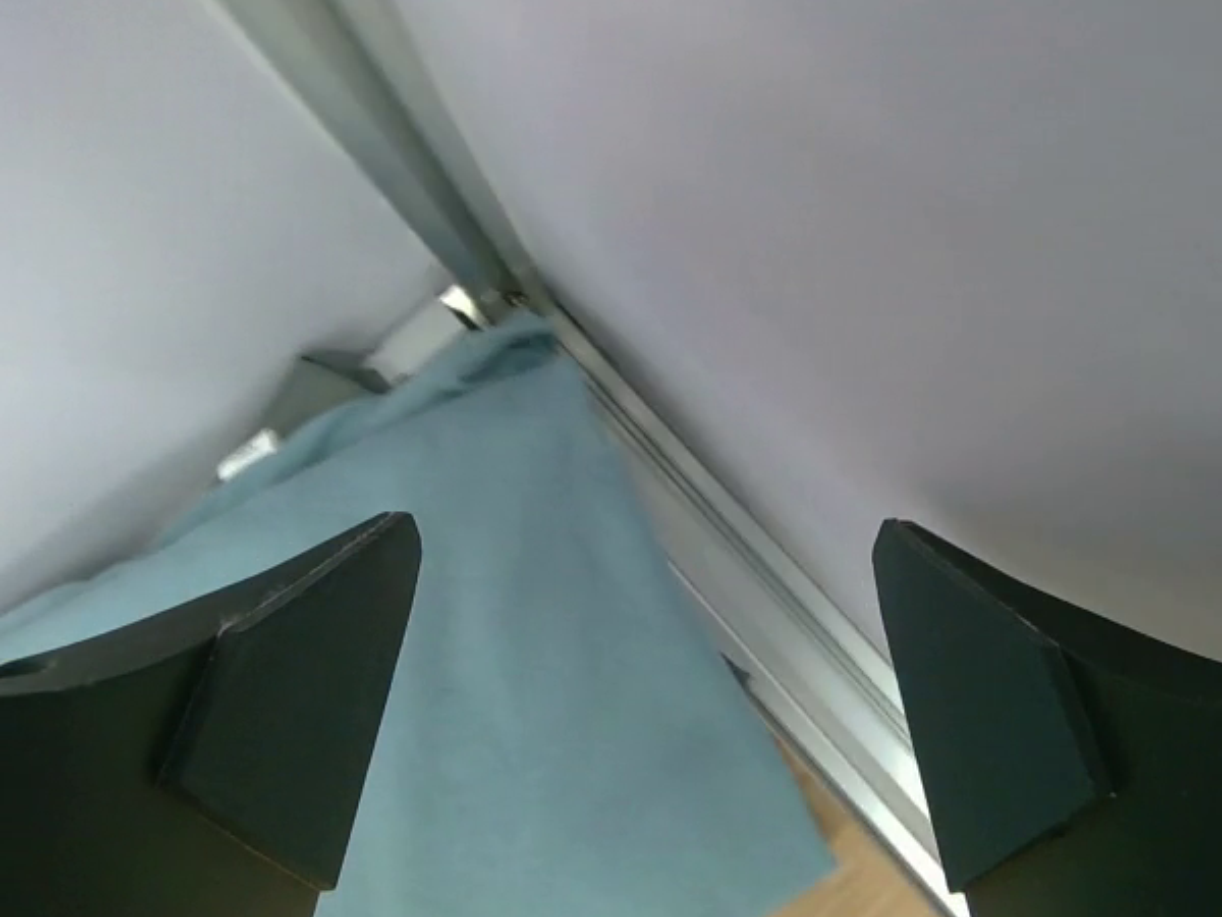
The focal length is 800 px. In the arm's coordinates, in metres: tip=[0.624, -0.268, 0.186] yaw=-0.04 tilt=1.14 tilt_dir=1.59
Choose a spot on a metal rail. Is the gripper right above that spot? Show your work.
Metal rail: at (713, 559)
Where the gripper would land: (693, 597)
Error right in the picture ≈ 0.007 m
Error up in the picture ≈ 0.015 m
Picture right, in the arm's axes = (cos(yaw), sin(yaw)) = (cos(-0.04), sin(-0.04)) = (0.999, -0.040)
Picture up, in the arm's axes = (-sin(yaw), cos(yaw)) = (0.040, 0.999)
Move = error right × picture right + error up × picture up = 0.007 × (0.999, -0.040) + 0.015 × (0.040, 0.999) = (0.008, 0.015) m
Target = tip + move = (0.624, -0.268) + (0.008, 0.015) = (0.632, -0.253) m
Length of the move = √(0.008² + 0.015²) = 0.017 m
Lined up (within 0.02 m)? 0.017 < 0.02, so yes
